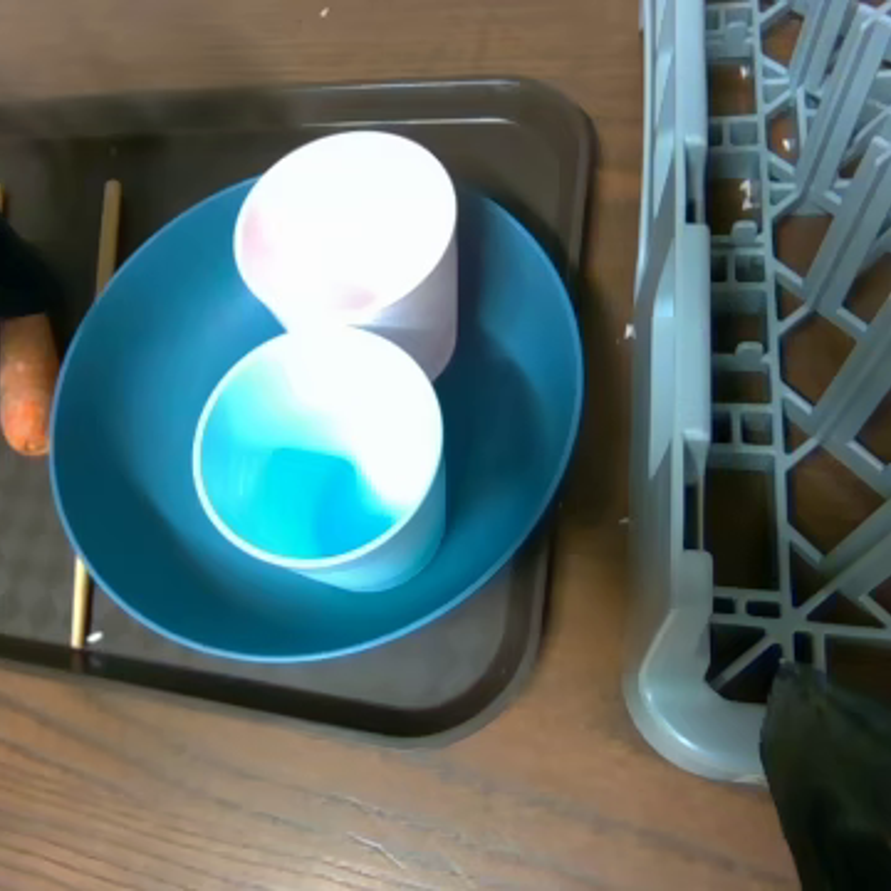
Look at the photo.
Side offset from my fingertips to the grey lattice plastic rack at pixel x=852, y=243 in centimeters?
right by 16.3
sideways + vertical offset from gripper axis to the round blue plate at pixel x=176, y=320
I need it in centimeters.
left by 7.8, down by 2.5
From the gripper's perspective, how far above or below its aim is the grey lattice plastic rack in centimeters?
up by 2.1
